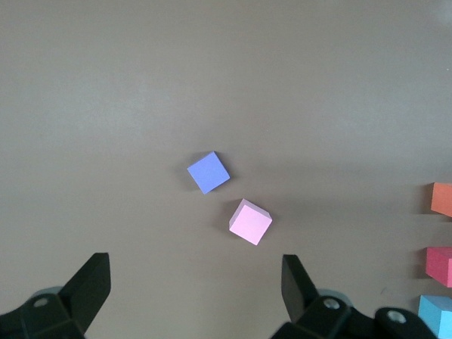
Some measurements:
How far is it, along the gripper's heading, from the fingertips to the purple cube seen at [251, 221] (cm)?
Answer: about 40.1cm
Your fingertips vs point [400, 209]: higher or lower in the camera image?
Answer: lower
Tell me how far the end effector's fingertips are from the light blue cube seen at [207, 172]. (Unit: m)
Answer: about 0.401m
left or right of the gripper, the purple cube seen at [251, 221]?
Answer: right
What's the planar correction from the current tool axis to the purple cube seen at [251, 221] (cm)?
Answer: 8.2cm to the right, 9.2cm down
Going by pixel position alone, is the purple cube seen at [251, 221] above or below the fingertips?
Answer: above
